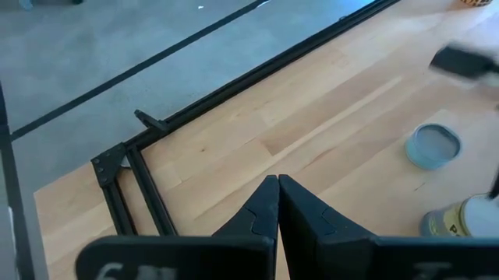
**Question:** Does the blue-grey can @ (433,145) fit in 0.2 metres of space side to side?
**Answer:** Yes

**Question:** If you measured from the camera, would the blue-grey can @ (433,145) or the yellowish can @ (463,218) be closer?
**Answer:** yellowish can

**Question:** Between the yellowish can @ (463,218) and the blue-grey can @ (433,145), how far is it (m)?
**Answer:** 0.144

